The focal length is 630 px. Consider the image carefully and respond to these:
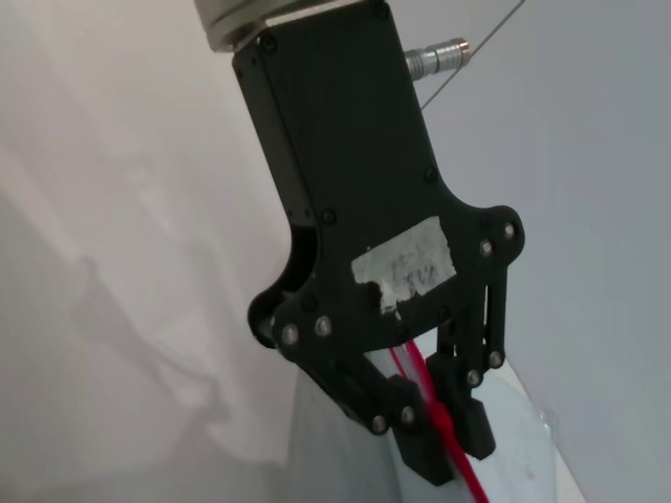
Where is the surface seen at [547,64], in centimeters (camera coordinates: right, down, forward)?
(15.3, -14.1, 47.9)

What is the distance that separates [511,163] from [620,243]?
4.26 inches

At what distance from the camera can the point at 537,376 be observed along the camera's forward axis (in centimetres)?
49.2

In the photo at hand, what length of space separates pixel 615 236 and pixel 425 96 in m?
0.216

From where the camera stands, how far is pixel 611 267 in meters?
0.447

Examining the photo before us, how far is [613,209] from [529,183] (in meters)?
0.070

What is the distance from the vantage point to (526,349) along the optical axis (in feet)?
1.637

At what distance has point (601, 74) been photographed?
1.474 ft

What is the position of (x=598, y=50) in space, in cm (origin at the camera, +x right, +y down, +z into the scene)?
(17.9, -14.2, 44.9)

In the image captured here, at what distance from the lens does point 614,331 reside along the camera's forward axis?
1.463 feet

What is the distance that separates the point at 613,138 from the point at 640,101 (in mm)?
29

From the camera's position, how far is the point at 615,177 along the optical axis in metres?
0.443

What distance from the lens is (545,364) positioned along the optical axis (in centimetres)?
48.7

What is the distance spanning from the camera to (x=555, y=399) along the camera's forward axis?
0.480 meters

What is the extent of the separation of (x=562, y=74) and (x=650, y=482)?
29.1 cm

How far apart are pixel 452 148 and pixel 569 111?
0.111 meters

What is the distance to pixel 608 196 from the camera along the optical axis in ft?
1.467

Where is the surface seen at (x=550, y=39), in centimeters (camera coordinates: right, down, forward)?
(15.5, -15.9, 47.7)
